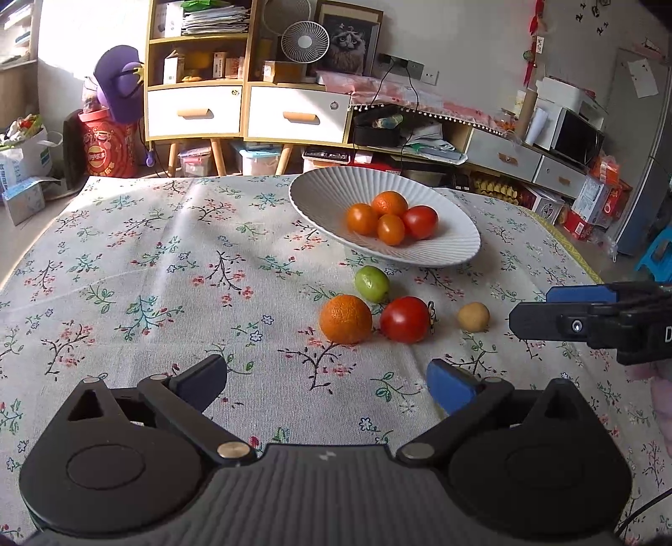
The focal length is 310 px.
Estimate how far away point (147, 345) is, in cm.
18.6
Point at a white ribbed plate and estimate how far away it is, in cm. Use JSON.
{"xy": [323, 194], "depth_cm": 33.4}
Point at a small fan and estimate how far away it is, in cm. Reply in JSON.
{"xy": [304, 42], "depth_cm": 88.2}
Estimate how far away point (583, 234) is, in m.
1.360
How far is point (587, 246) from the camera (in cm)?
135.8
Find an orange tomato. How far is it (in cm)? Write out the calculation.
Location: (390, 226)
Opposite edges: (391, 214), (391, 245)
Apparent size = 245 − 214 = 31 px
Physical size ≈ 3.2 cm
Depth = focal length × physical size / apparent size = 310 × 3.2 / 31 = 32.0 cm
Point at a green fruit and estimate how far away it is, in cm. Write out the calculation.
Location: (372, 283)
Opposite edges: (355, 277), (388, 290)
Apparent size = √((388 − 355)² + (290 − 277)²) = 35 px
Physical size ≈ 2.9 cm
Depth = focal length × physical size / apparent size = 310 × 2.9 / 35 = 25.7 cm
